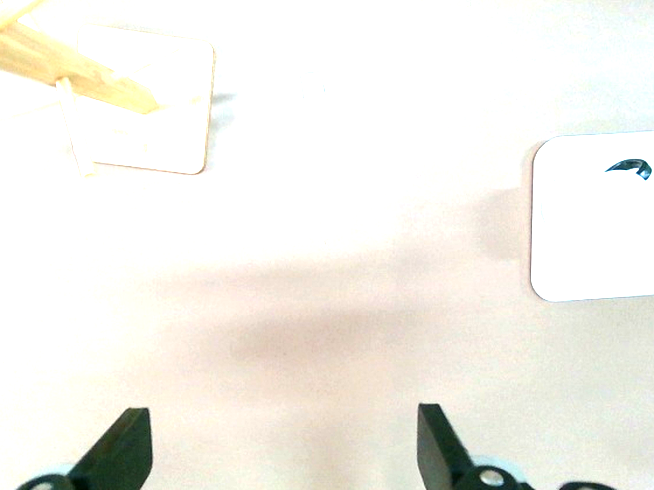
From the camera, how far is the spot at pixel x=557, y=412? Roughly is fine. 661 millimeters
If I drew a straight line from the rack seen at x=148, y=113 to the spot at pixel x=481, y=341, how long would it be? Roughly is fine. 535 millimeters
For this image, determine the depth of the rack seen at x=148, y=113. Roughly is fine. 555 millimeters
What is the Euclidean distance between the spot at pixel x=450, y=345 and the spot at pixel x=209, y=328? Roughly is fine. 333 millimeters
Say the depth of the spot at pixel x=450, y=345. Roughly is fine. 634 millimeters
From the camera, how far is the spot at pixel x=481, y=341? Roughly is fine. 636 millimeters
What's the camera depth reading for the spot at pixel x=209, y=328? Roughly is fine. 611 millimeters
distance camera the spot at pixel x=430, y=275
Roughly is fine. 616 millimeters
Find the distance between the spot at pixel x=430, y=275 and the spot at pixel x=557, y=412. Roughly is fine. 285 millimeters
